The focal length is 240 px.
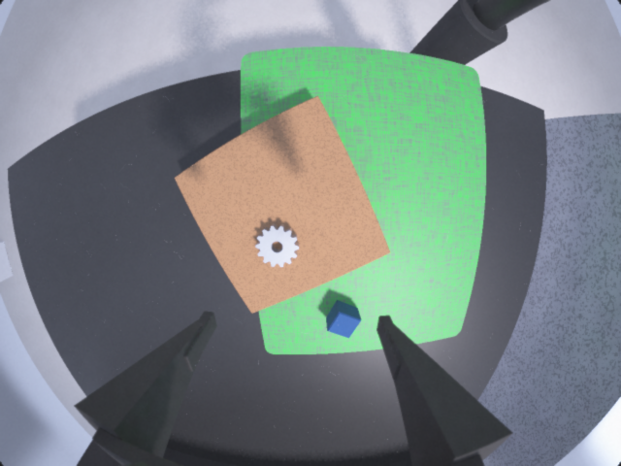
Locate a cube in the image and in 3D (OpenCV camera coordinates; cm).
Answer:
(343, 318), at (3.8, 10.0, 26.5)

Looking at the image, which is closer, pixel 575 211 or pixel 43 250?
pixel 575 211

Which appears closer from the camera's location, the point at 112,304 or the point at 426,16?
the point at 112,304

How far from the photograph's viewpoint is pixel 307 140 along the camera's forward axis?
21.5 centimetres

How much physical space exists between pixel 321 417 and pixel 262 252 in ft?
1.20

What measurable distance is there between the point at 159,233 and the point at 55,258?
1.069 ft

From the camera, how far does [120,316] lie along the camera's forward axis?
31.1 cm

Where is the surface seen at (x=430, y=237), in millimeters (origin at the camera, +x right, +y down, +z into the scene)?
(148, 5, 272)

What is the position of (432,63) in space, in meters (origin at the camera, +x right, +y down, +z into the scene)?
(0.150, -0.208, 0.217)

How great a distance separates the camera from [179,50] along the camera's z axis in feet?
2.41

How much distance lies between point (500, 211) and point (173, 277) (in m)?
0.47

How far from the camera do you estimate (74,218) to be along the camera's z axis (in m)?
0.27

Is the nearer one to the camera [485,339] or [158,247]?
[158,247]

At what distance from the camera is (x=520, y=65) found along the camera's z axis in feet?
2.30

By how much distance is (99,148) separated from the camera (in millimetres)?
241

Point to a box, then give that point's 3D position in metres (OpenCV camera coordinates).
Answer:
(291, 192), at (-0.018, -0.039, 0.227)

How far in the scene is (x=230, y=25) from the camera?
0.71 meters

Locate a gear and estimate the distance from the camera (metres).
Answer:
[275,252], 0.231 metres

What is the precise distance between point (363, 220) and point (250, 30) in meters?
1.01

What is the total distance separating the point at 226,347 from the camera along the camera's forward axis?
0.32 metres
